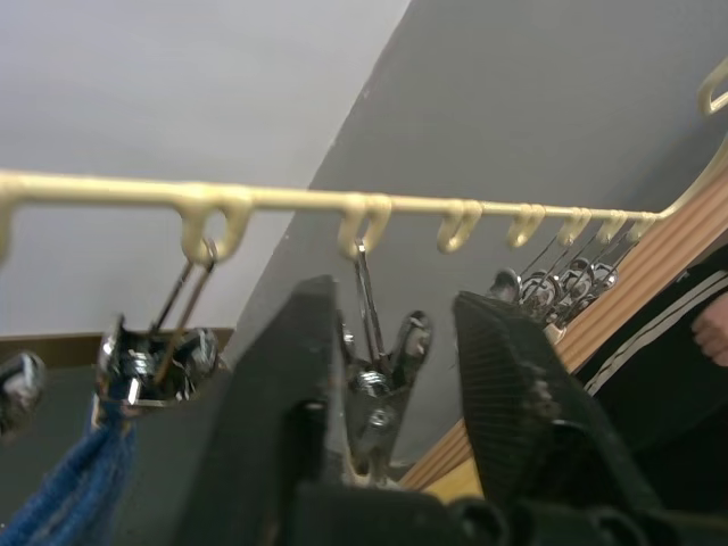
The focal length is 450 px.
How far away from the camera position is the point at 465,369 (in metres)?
0.086

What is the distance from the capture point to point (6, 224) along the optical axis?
0.301ft

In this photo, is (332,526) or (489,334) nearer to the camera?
(332,526)

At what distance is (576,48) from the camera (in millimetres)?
653

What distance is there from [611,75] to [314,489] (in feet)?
2.468

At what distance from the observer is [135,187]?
0.330 ft

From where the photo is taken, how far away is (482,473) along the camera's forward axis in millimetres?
75

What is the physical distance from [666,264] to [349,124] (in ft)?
2.083

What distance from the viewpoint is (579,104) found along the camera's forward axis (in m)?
0.662

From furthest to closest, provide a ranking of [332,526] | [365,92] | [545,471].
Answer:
[365,92]
[545,471]
[332,526]

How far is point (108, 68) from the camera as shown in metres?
0.602

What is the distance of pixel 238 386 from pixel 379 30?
0.890 m

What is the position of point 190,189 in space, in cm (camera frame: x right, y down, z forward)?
(-4.0, -1.9, 10.4)

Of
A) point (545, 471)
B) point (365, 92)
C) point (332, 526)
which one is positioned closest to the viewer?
point (332, 526)

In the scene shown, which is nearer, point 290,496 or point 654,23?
point 290,496

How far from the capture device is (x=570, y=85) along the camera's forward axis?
2.183ft

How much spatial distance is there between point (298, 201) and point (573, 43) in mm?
706

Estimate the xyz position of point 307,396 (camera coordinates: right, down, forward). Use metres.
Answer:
(-0.008, 0.017, 0.063)

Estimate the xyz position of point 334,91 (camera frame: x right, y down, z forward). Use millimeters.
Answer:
(-54, -344, 843)

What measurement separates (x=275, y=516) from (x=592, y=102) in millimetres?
749

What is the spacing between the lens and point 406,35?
0.802 m

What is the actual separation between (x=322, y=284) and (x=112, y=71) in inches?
26.62

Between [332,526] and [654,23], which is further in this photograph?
[654,23]
